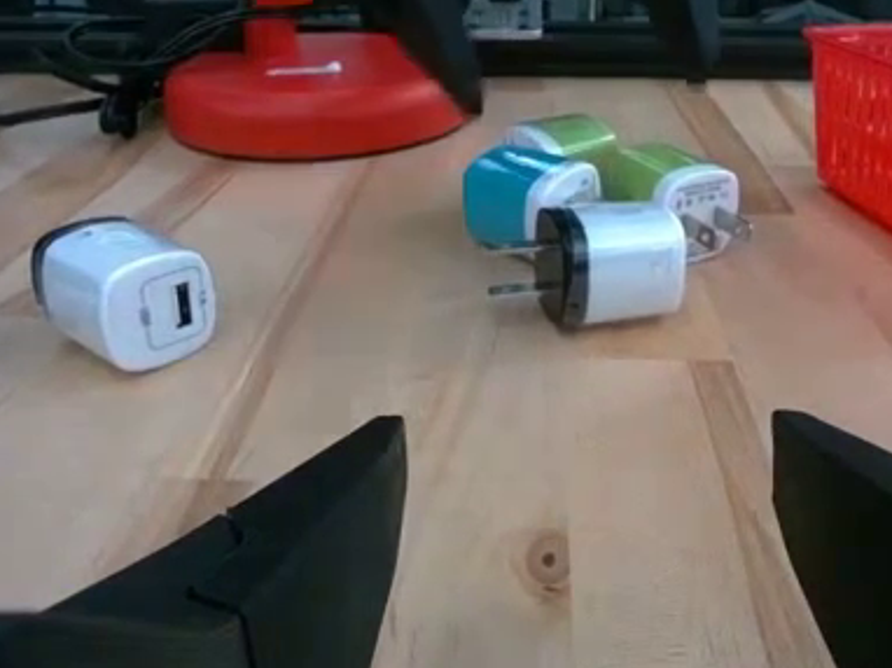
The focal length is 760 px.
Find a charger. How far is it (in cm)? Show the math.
Position in the image: (124, 286)
Edge pixels: (94, 351), (150, 233)
Size in the image = √((150 - 94)² + (351 - 233)²) = 131 px
Real size ≈ 3.2 cm
Distance from the camera = focal length × real size / size in the image = 760 × 3.2 / 131 = 18.6 cm
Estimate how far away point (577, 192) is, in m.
0.233
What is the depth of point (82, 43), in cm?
44.1
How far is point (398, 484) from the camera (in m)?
0.102
